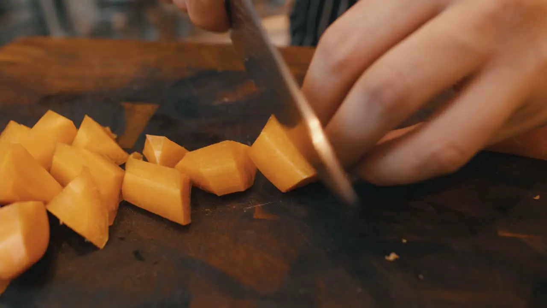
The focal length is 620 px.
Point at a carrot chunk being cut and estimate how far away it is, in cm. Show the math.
Pixel: (97, 169)
Endpoints: (55, 149), (119, 194)
Size in the image = √((119 − 55)² + (194 − 149)²) = 78 px
Real size ≈ 2.6 cm
Distance = focal length × real size ÷ size in the image = 620 × 2.6 ÷ 78 = 20.7 cm
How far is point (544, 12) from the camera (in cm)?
17.0
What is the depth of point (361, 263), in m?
0.19
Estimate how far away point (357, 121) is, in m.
0.17
